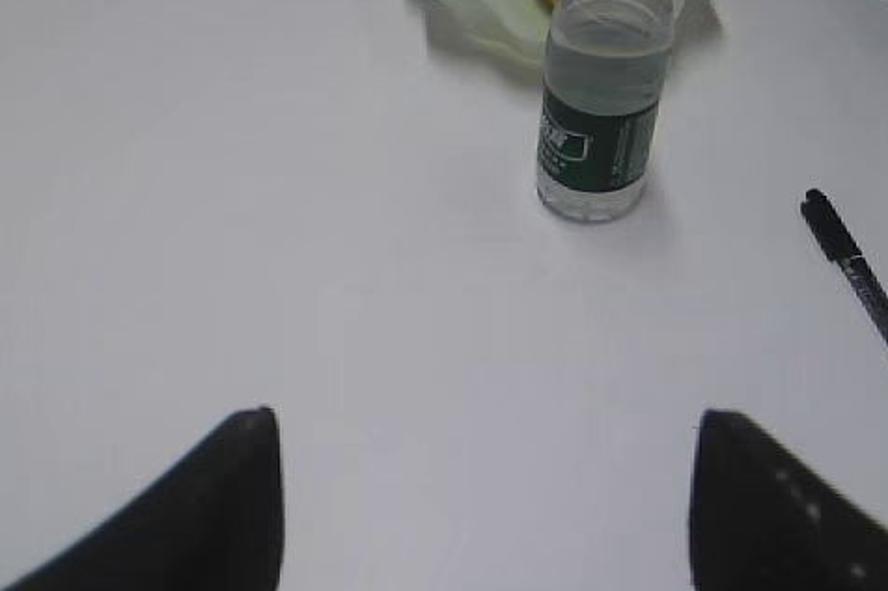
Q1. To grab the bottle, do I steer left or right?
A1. right

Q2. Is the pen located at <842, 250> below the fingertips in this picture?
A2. no

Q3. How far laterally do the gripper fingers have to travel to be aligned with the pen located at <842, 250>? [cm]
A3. 18.6 right

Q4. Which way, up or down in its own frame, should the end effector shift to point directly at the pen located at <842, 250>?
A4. down

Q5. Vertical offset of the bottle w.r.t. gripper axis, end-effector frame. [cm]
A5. 1.1 up

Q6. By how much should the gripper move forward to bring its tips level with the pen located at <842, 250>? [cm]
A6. 33.1

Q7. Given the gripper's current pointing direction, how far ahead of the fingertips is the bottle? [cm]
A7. 29.9

